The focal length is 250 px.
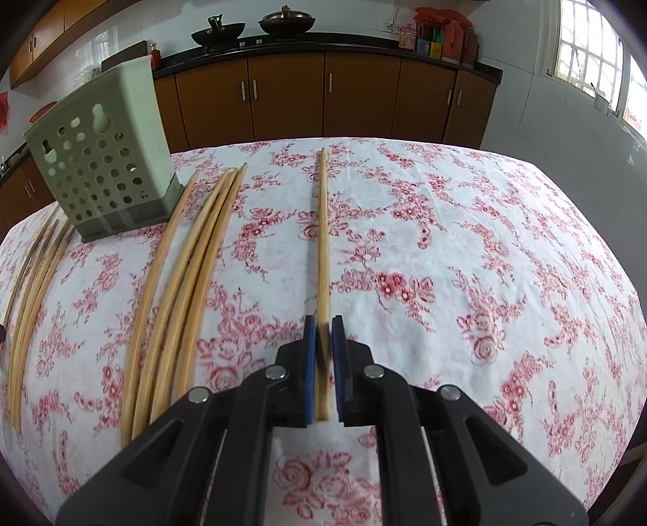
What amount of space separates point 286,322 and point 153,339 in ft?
0.26

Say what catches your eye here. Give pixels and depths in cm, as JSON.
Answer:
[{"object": "white tablecloth", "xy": [485, 263], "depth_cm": 16.5}, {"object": "single chopstick", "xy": [322, 243], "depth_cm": 16.9}]

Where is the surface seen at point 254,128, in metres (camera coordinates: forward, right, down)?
(1.149, -0.360, -0.718)

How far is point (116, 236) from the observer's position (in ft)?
0.57

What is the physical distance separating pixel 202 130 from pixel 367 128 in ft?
3.01

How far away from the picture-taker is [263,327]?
0.13 meters

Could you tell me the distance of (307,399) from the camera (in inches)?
2.62

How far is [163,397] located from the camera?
95 mm

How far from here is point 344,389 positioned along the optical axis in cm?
7.1

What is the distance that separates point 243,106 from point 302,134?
362mm

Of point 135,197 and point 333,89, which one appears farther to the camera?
point 333,89

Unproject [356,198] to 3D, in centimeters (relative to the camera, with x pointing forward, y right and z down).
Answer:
(21.0, 3.0, -5.7)

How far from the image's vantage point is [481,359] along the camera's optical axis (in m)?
0.12

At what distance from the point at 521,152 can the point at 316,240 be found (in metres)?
1.66

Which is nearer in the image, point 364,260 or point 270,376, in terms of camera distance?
point 270,376

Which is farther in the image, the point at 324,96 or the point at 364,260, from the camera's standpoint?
the point at 324,96

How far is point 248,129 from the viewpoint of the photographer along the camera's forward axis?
3.738 feet

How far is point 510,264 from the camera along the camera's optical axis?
0.543 ft
